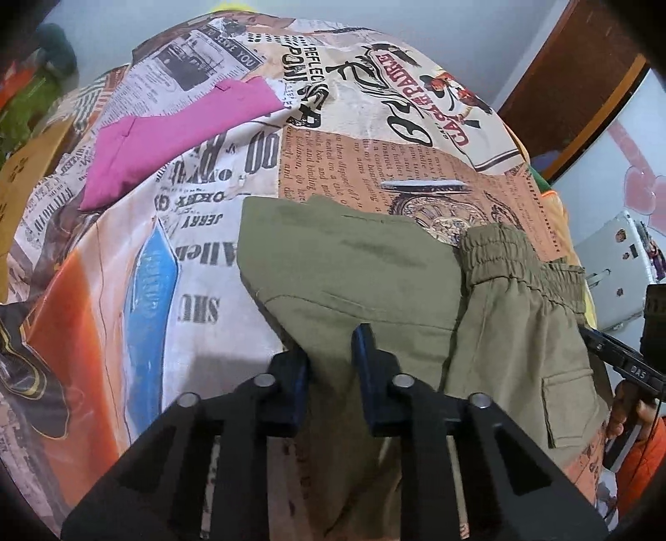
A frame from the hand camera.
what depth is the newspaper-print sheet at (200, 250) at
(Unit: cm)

14.1 cm

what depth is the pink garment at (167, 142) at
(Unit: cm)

19.8 cm

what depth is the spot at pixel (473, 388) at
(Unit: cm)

11.8 cm

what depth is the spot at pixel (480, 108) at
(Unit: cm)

34.5 cm

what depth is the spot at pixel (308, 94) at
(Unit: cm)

25.0 cm

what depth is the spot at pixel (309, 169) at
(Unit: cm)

21.9 cm

